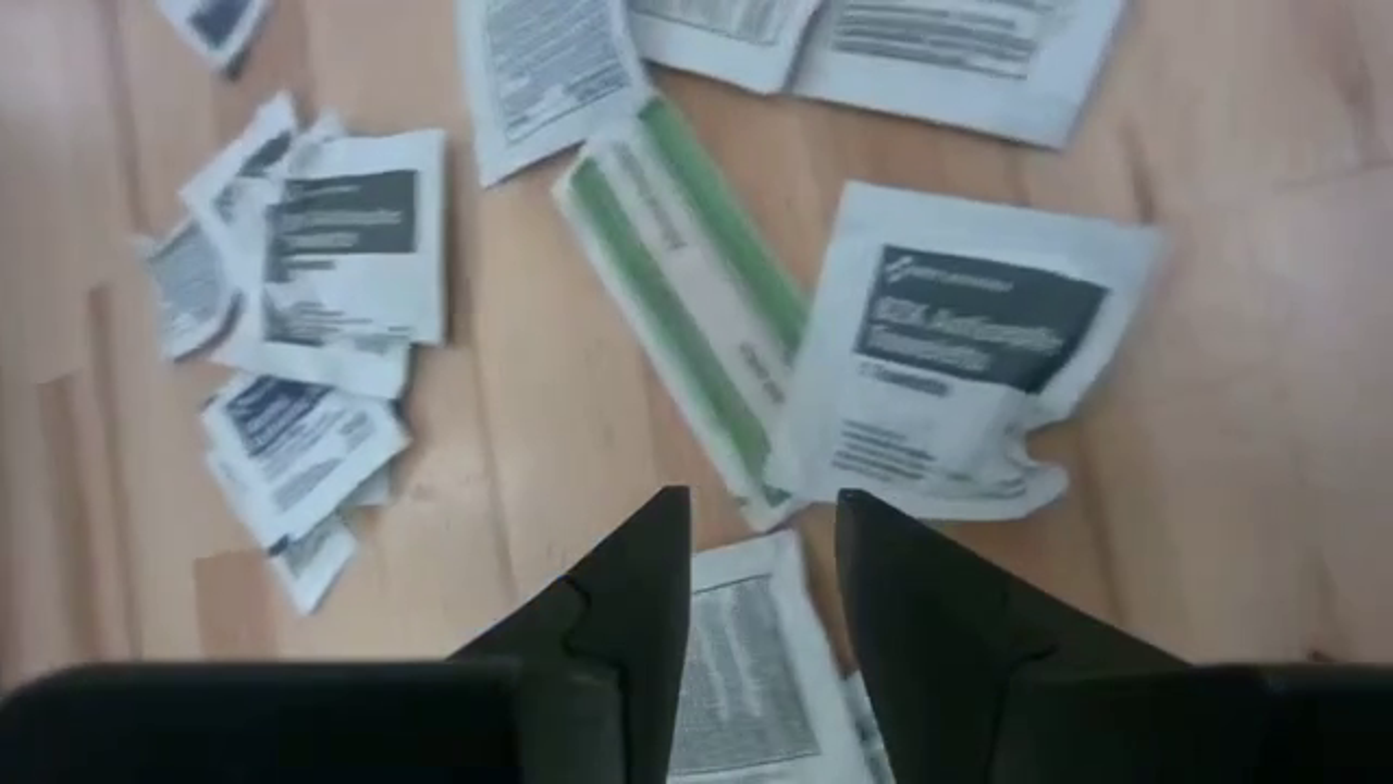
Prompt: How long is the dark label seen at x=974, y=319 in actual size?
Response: 3 centimeters

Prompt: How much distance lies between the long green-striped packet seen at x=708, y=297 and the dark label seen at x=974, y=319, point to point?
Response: 5 centimeters

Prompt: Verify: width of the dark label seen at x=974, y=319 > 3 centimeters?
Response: No

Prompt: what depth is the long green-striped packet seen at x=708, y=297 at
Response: 14 centimeters

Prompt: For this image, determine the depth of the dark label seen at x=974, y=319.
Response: 12 centimeters

